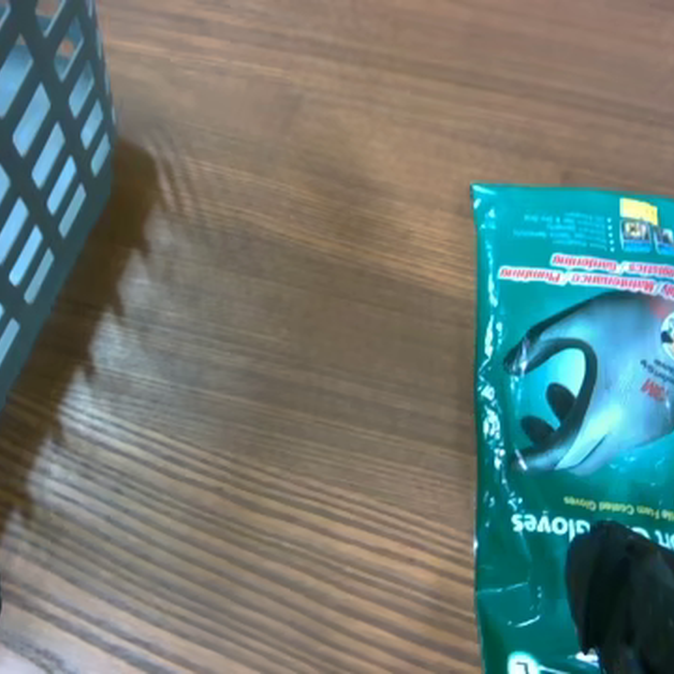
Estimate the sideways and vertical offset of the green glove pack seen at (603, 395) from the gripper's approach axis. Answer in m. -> right 0.156 m; down 0.085 m
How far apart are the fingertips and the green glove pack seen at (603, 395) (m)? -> 0.259 m
